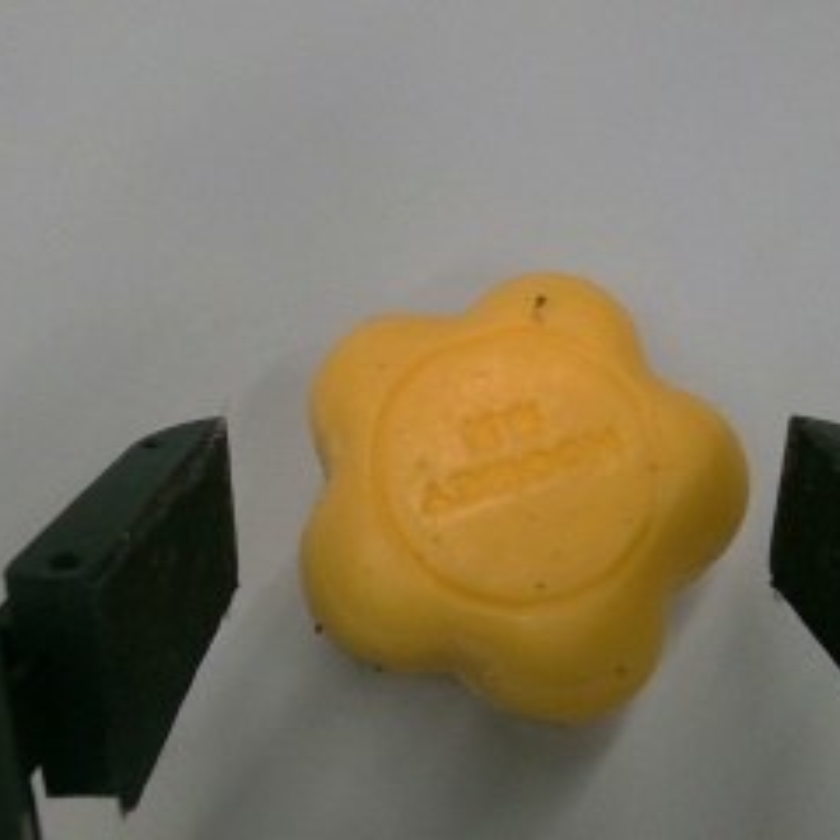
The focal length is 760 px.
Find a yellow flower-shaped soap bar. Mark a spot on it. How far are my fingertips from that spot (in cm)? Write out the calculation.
Where the fingertips would meet: pixel (488, 470), depth ≈ 11.4 cm
Yellow flower-shaped soap bar: pixel (533, 502), depth ≈ 10.0 cm
Forward = object depth - fingertip depth = 10.0 - 11.4 = -1.4 cm
Right of the fingertips ≈ 0.5 cm
Down from the fingertips ≈ 0.3 cm
Total distance = sqrt(forward^2 + right^2 + down^2) = sqrt((-1.4)^2 + 0.5^2 + 0.3^2) = 1.5 cm
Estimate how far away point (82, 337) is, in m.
0.15
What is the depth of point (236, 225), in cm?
15.8
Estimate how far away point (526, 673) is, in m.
0.10
